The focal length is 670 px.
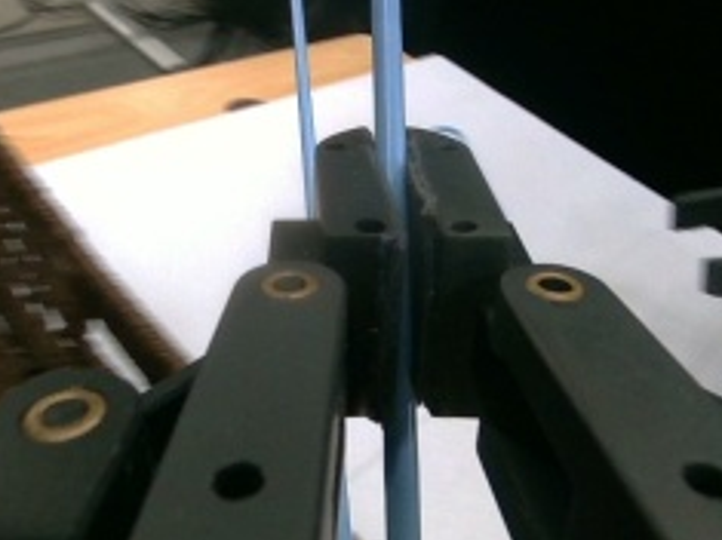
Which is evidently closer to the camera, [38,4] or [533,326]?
[533,326]

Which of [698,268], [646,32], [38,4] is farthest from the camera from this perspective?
[38,4]

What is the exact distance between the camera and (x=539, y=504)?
74 millimetres

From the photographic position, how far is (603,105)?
1099 millimetres

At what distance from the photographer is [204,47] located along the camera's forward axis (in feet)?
6.480

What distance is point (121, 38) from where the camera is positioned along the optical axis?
1.889 meters

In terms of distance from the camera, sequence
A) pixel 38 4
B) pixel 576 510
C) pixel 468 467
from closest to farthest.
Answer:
pixel 576 510 < pixel 468 467 < pixel 38 4

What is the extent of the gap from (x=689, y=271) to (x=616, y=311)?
53.0cm

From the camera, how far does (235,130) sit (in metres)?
0.535

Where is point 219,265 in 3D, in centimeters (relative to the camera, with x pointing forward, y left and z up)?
(42.3, 9.0, 0.3)

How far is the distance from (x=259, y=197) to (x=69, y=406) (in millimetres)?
425

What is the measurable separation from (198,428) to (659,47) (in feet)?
3.622

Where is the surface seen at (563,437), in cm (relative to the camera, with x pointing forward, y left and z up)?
(6.4, -1.9, -1.6)

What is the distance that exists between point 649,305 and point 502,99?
0.288m

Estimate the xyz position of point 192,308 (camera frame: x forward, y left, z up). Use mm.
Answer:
(392, 100, -22)

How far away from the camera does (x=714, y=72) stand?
0.944 metres

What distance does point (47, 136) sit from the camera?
1.640 feet

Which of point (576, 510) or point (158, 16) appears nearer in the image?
point (576, 510)

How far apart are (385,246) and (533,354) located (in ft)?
0.085

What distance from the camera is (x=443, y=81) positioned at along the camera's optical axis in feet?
2.279

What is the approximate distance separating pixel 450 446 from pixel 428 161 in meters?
0.288

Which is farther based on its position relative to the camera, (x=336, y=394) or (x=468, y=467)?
(x=468, y=467)

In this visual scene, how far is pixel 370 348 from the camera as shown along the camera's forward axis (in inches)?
3.64
